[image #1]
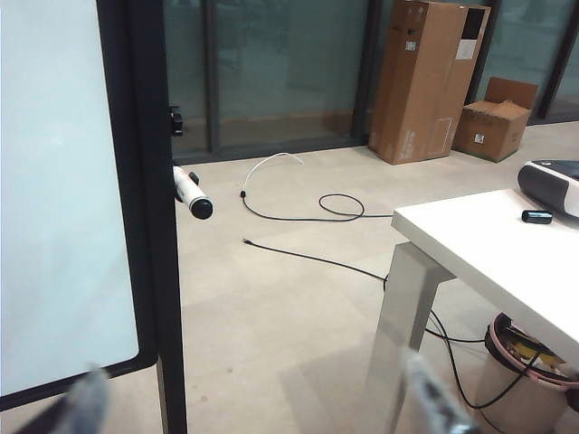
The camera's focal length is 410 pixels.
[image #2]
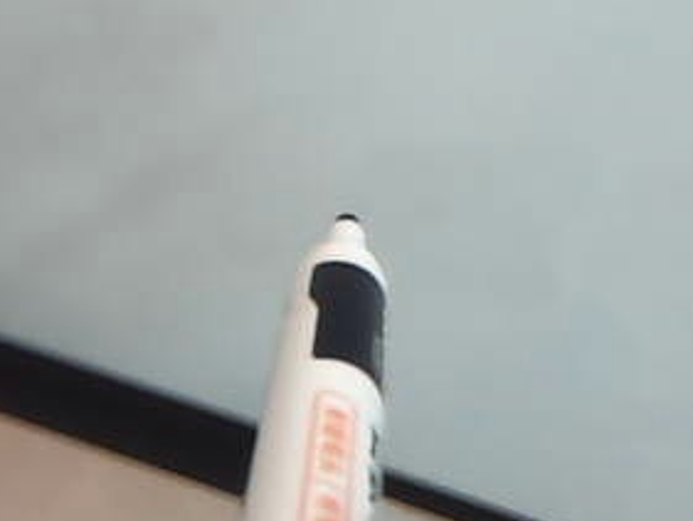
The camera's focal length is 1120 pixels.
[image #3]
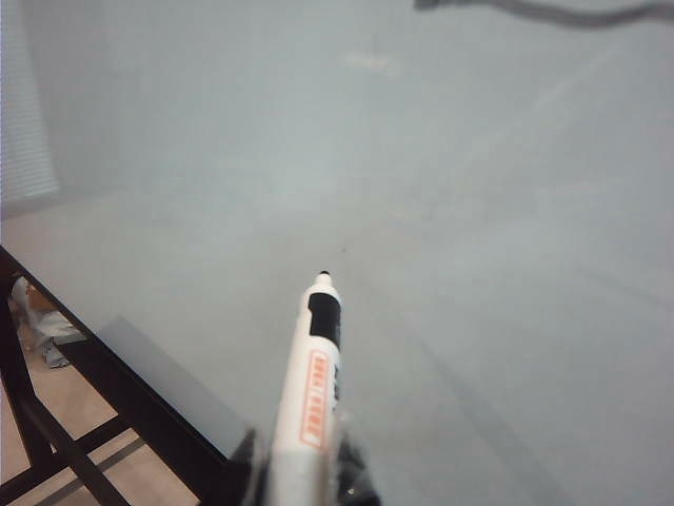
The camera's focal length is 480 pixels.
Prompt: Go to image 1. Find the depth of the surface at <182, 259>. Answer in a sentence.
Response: The surface at <182, 259> has a depth from the camera of 1.65m.

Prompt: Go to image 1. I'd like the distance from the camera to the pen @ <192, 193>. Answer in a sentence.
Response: The depth at the pen @ <192, 193> is 0.29m.

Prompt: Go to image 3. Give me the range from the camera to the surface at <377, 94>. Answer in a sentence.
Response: The depth of the surface at <377, 94> is 0.20m.

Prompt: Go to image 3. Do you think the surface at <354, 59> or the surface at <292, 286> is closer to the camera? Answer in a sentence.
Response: Of the surface at <354, 59> and the surface at <292, 286>, the one in front from the camera's view is the surface at <354, 59>.

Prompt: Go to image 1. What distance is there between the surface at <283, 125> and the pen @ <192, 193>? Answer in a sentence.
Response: A string stretched from the surface at <283, 125> to the pen @ <192, 193> would measure 2.49m.

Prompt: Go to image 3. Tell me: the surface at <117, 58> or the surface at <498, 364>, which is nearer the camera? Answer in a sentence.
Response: Between the surface at <117, 58> and the surface at <498, 364>, the one closer to the camera is the surface at <498, 364>.

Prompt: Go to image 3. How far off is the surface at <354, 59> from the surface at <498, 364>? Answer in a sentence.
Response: The 3D distance between the surface at <498, 364> and the surface at <354, 59> comes to 0.14m.

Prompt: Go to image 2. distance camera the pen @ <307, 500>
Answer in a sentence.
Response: Measured from the camera, the pen @ <307, 500> is 0.11m away.

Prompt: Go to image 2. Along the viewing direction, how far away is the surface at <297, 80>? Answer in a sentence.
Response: The camera sees the surface at <297, 80> at a depth of 0.38m.

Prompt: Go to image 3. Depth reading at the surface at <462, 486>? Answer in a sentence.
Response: From where the picture was taken, the surface at <462, 486> is about 0.24m away.

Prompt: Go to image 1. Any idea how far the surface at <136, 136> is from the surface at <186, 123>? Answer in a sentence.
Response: The distance from the surface at <136, 136> to the surface at <186, 123> is 2.23m.

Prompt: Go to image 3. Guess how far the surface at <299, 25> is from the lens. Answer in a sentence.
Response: The estimated depth of the surface at <299, 25> from the camera is 0.22m.

